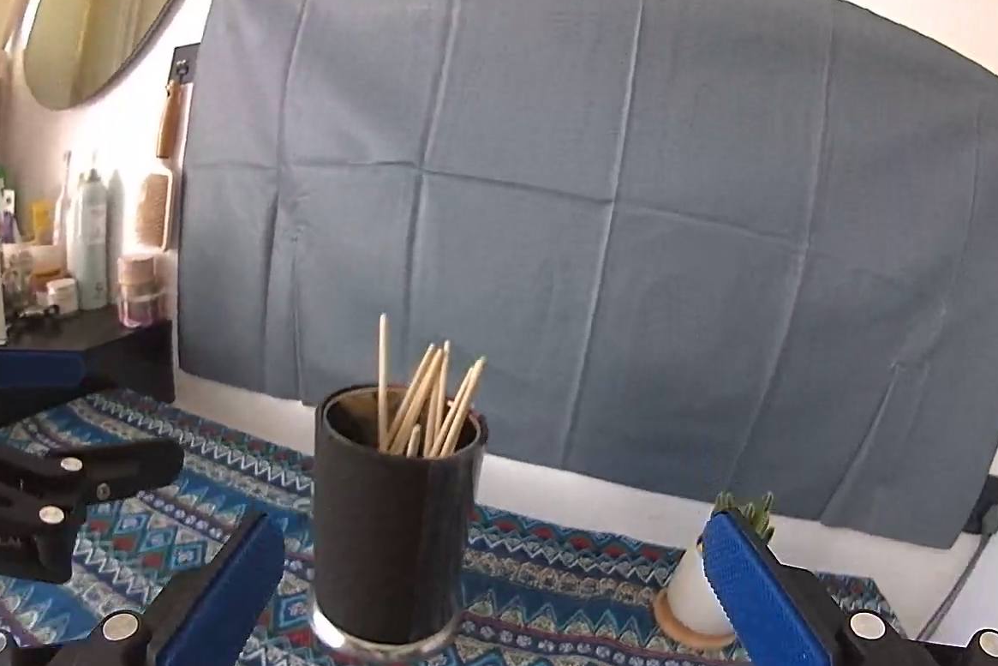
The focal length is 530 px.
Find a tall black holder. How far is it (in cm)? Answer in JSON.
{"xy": [391, 519], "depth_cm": 28.4}
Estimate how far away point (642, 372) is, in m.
0.543
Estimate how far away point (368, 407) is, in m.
0.353
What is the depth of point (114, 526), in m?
0.363
